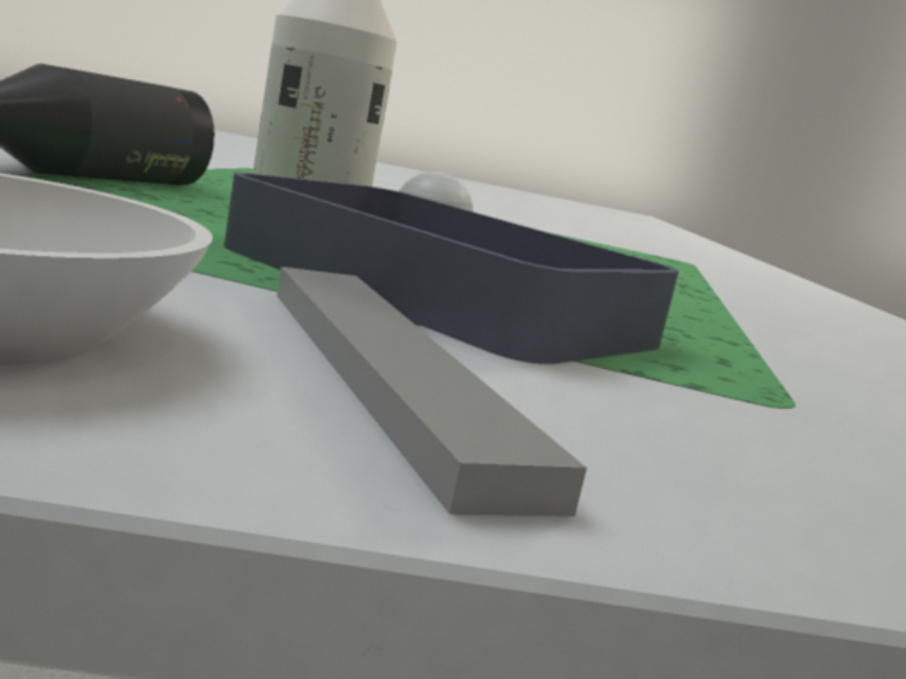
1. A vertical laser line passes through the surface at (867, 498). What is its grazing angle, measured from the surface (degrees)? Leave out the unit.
90
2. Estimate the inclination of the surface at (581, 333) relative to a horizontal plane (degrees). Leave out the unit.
90
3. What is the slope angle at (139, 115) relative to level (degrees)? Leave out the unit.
66
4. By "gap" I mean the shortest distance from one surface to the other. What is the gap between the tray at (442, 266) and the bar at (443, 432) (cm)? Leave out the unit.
0.7
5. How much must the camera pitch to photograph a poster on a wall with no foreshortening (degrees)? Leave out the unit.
13
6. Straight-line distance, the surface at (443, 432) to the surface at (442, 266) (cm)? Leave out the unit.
13.3
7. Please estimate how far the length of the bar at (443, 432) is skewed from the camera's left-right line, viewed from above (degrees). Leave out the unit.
68
